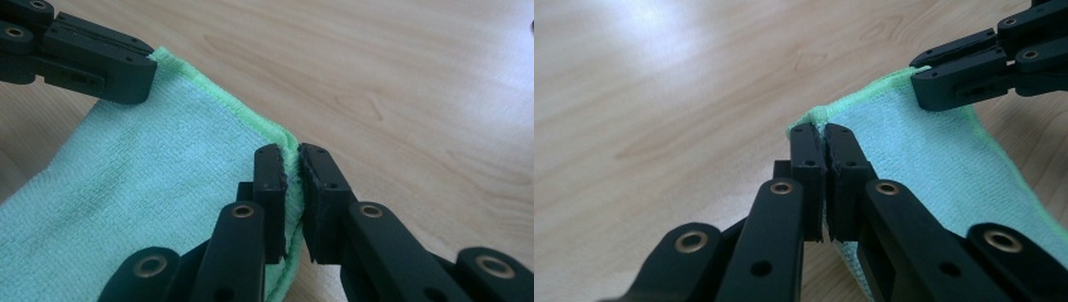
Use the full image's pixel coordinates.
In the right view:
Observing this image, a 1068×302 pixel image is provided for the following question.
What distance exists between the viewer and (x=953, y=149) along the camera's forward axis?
0.126m

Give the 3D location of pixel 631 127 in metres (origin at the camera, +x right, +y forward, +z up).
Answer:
(-0.099, 0.159, 0.014)

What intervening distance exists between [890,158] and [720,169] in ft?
0.298

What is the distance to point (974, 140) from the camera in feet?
0.444

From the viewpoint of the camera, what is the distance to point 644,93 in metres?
0.172

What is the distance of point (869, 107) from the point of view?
0.386ft

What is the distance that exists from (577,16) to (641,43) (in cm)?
5.7

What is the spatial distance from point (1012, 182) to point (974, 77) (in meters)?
0.059

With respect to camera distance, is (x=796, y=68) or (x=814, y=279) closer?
(x=814, y=279)

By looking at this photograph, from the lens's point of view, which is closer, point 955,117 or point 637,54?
point 955,117

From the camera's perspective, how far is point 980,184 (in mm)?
130

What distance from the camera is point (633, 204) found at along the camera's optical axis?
136mm

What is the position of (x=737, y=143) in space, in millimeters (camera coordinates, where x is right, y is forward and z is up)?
(-38, 162, 4)

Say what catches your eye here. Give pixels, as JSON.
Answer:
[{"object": "green hem", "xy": [985, 136]}]

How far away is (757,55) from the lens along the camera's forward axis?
0.663ft

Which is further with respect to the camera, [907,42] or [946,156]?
[907,42]

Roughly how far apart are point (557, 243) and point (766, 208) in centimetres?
12.0

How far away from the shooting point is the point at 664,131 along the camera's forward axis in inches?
6.30
